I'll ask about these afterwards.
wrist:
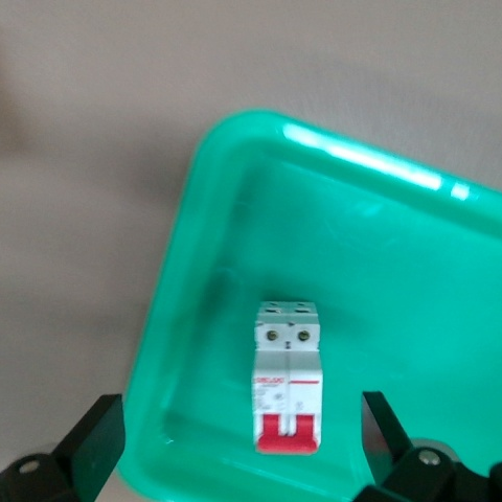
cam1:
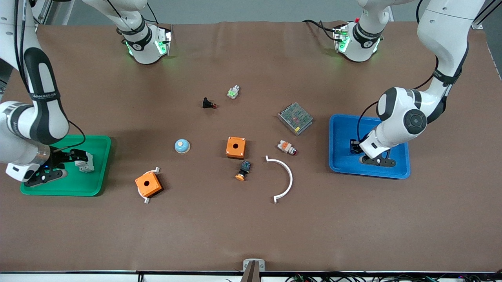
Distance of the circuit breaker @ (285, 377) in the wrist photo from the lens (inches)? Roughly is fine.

8 inches

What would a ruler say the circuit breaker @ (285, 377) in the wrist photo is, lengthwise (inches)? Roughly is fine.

3 inches

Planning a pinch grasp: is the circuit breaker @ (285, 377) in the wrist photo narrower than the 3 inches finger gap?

Yes

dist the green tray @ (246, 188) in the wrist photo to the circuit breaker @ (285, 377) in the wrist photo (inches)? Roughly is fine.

5 inches

